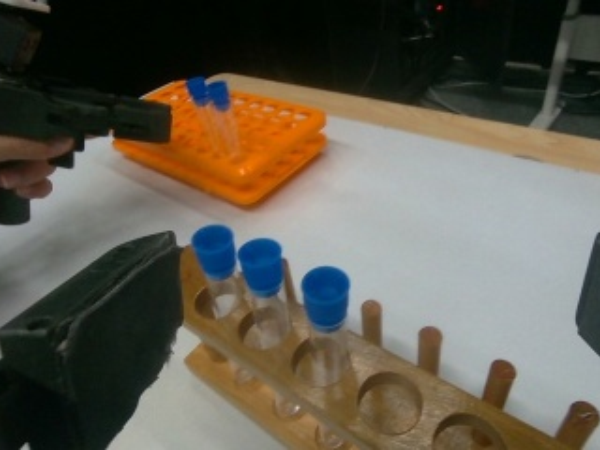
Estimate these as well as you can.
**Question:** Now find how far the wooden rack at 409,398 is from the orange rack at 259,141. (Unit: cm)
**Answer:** Approximately 29.0 centimeters

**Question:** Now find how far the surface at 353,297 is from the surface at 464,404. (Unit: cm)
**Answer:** Approximately 15.3 centimeters

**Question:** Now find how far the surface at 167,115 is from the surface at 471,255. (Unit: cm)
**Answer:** Approximately 25.3 centimeters

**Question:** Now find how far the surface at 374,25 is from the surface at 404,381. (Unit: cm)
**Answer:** Approximately 156.8 centimeters

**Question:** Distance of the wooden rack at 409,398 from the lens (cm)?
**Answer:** Approximately 14.7 centimeters

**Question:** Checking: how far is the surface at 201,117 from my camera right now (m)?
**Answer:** Approximately 0.352 meters

